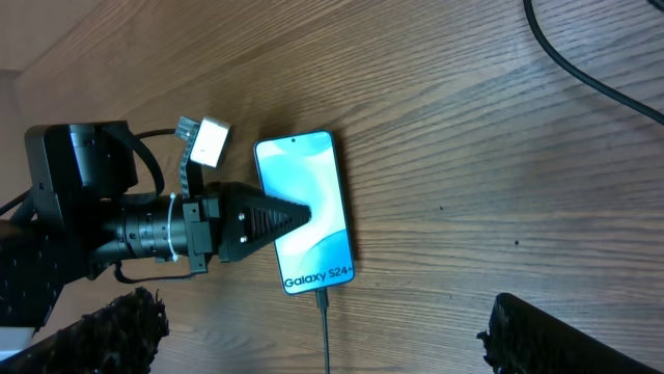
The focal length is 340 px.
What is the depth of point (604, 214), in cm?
24.8
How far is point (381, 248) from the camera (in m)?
0.348
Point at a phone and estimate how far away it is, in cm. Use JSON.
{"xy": [296, 157], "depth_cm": 33.2}
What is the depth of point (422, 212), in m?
0.319
